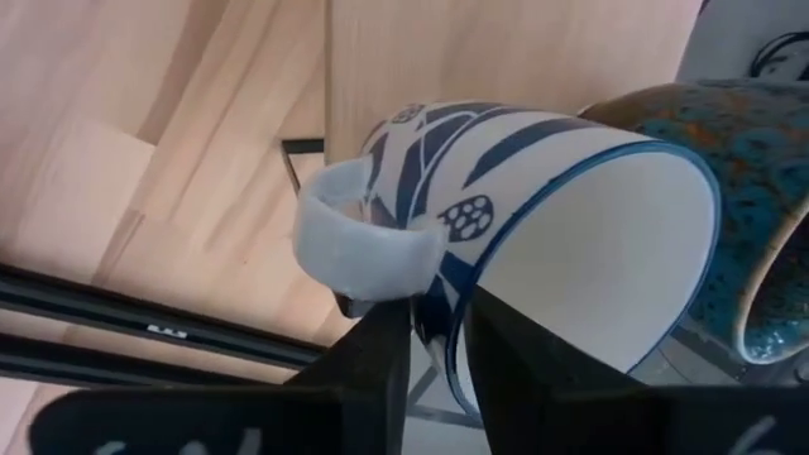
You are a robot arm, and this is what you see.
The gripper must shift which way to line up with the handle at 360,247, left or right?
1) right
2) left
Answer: 2
